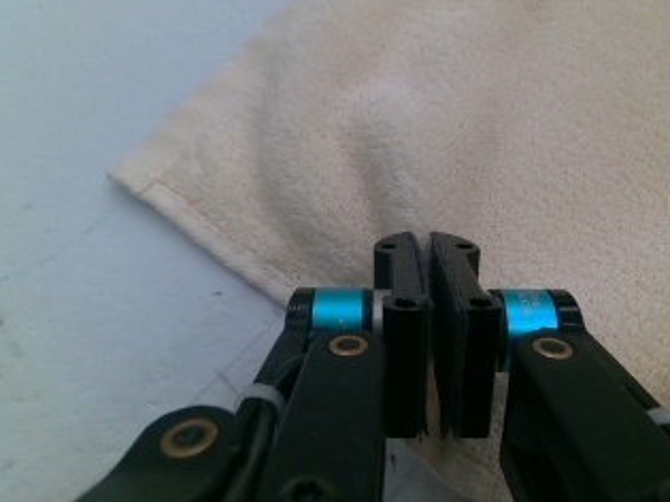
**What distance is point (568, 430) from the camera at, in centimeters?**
5.3 cm.

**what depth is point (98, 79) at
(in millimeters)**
155 mm.

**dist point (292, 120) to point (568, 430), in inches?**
4.4 in.

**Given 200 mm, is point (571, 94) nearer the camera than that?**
Yes.

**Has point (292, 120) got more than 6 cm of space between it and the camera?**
Yes.

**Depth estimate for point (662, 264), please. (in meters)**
0.097 m.

